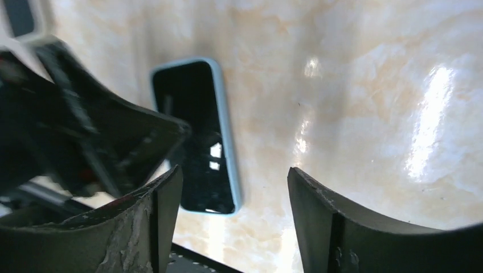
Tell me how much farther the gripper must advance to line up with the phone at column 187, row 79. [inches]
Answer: 4.0 inches
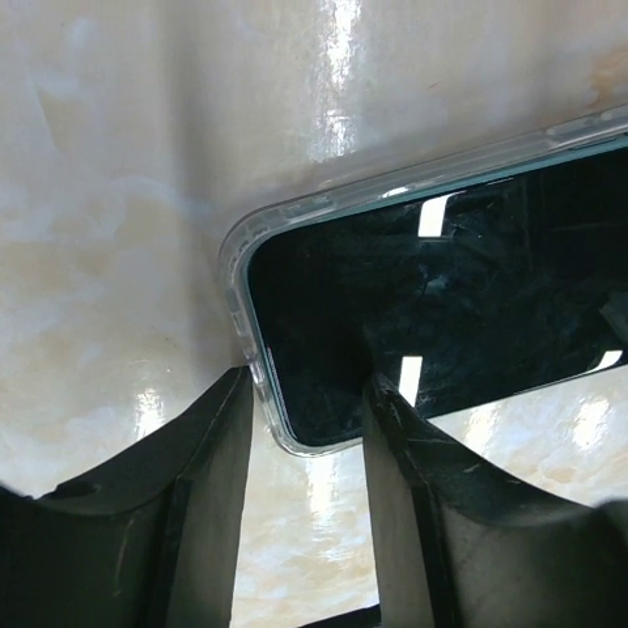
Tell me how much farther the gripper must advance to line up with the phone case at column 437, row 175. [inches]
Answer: 1.1 inches
